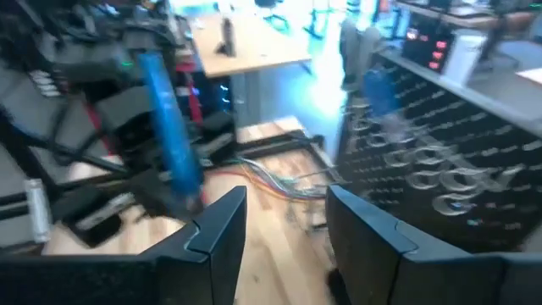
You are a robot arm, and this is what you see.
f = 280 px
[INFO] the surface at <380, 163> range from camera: 42.1 centimetres
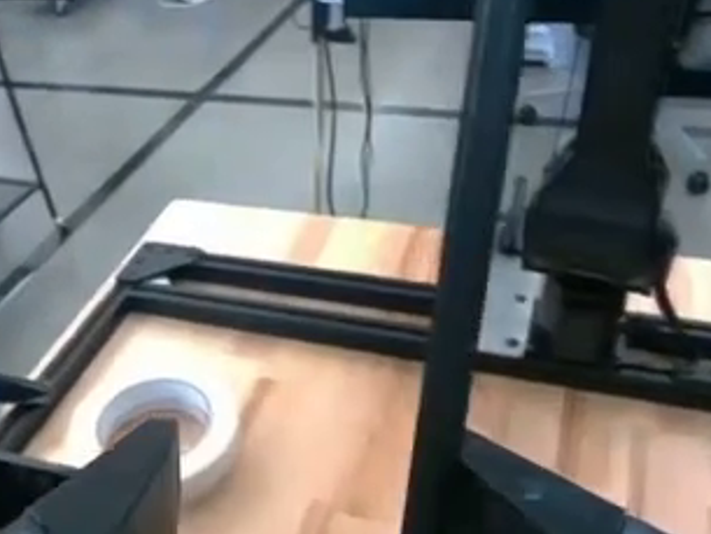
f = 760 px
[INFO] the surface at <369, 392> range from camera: 56.6 centimetres
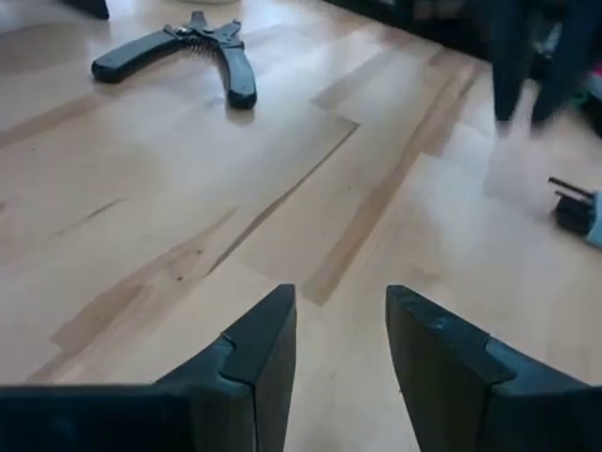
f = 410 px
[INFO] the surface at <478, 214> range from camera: 22.4 centimetres
